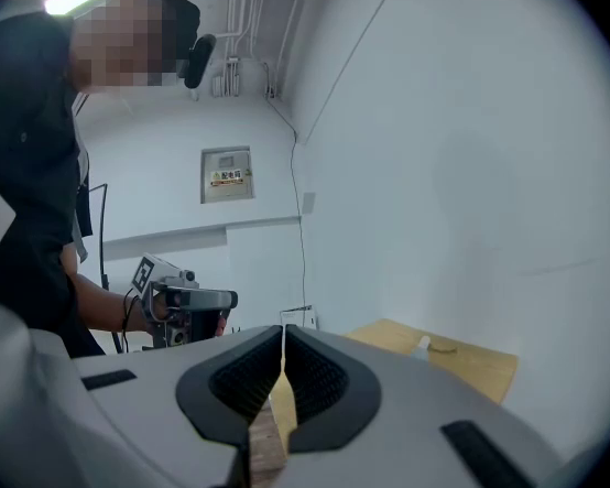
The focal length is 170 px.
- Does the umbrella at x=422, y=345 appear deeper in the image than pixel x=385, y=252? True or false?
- False
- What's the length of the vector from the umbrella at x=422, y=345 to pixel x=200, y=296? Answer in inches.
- Around 23.7 inches
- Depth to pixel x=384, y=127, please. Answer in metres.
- Around 0.617 metres
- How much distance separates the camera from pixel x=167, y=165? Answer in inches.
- Around 45.6 inches
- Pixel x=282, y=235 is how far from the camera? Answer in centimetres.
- Around 143.8 centimetres
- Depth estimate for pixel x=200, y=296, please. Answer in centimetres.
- Around 18.8 centimetres
